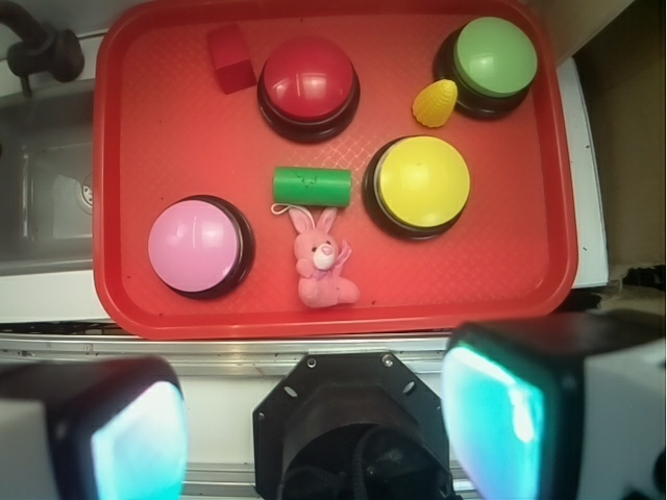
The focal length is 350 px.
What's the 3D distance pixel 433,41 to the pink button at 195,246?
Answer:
Roughly 28.1 cm in a straight line.
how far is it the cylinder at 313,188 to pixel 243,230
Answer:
Close to 6.5 cm.
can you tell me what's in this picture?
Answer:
a red tray next to a sink holds four round buttons in different colours, a small plush rabbit, a green cylinder, a red block and a small ridged yellow object, with parts of a gripper in the foreground.
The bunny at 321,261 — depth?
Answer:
Close to 26.6 cm.
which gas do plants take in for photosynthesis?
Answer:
carbon dioxide
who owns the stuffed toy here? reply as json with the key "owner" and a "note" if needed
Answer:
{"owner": null, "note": "can't tell who owns it from the photo"}
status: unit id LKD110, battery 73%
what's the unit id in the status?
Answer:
the unit id is LKD110.
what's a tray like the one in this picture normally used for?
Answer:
it's normally used for carrying or holding food, dishes or other small items.
